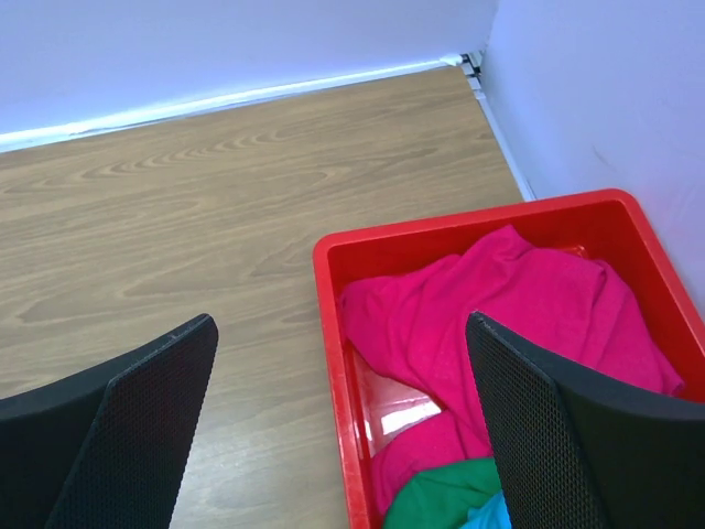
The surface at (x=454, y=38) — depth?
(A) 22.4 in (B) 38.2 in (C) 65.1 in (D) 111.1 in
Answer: A
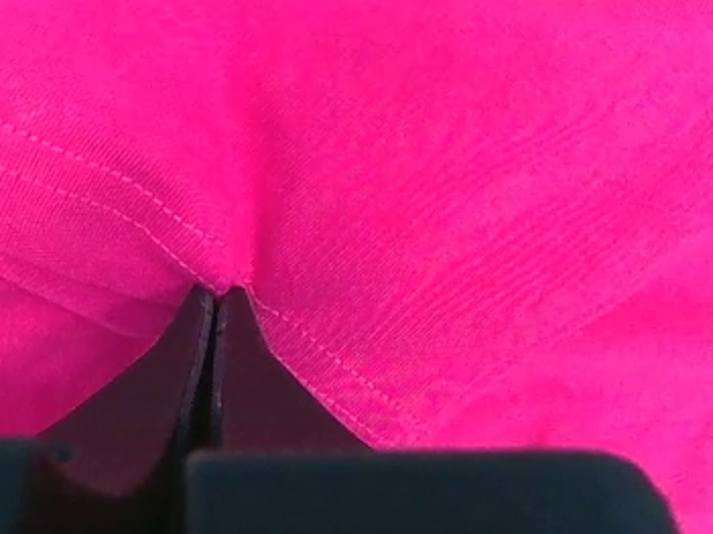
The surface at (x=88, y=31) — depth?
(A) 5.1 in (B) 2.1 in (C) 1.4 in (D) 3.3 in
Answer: A
